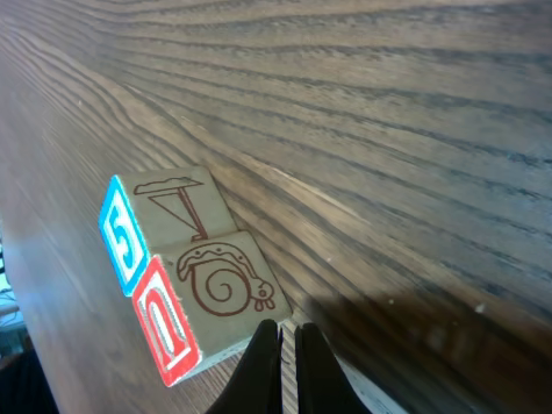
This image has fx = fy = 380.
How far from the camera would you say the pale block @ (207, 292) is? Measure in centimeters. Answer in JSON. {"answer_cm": 10.1}
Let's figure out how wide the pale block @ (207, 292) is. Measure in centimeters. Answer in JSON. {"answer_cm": 4.2}
